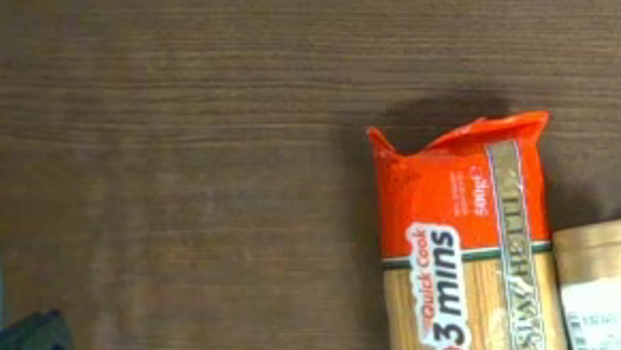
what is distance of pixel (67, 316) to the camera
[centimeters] Roughly 37.5 centimeters.
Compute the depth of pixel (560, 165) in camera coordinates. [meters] 0.362 meters, roughly.
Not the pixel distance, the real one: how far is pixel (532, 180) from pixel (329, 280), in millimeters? Around 115 millimeters, point to point.
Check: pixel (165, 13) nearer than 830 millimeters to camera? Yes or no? Yes
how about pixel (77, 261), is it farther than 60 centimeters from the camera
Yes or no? No
